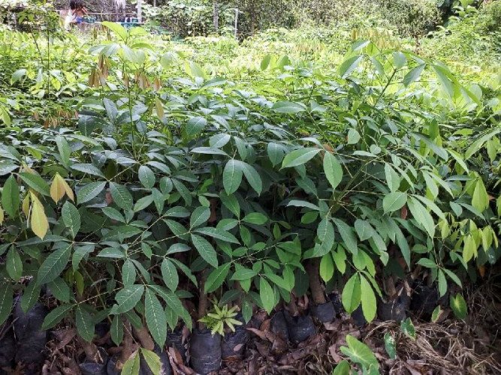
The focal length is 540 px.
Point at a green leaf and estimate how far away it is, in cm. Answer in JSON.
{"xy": [155, 318], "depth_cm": 128.7}
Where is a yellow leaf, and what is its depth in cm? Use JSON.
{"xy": [38, 217], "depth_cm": 117.5}
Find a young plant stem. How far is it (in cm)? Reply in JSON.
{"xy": [203, 299], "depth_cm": 160.5}
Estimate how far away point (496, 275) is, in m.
1.91
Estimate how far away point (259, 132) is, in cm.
153.4
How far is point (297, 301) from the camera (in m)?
1.78
